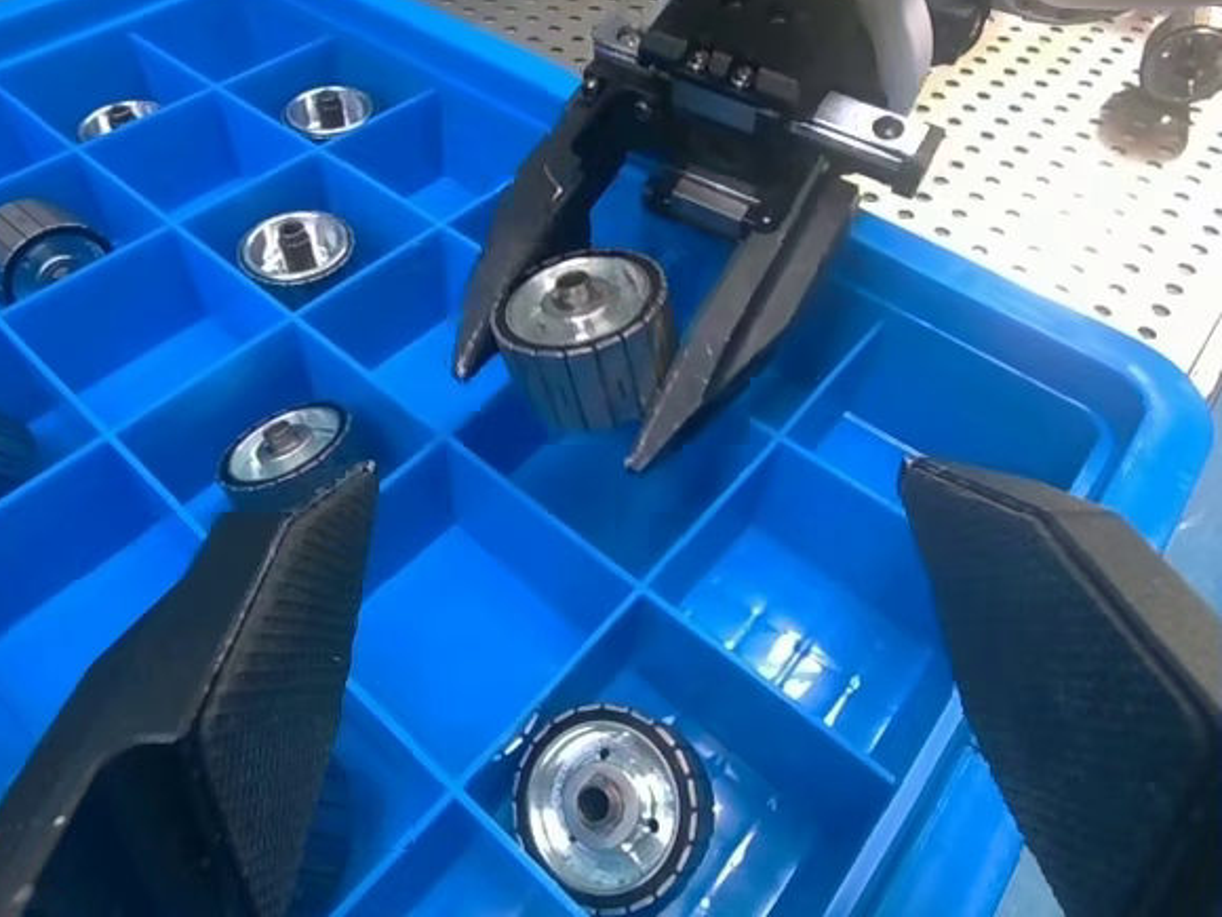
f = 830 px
What's the actual width across the held roller at x=578, y=334?
=> About 3.3 cm, judging by the image.
Give me the range from the camera to the held roller at x=578, y=334.
=> It's 15.9 cm away.
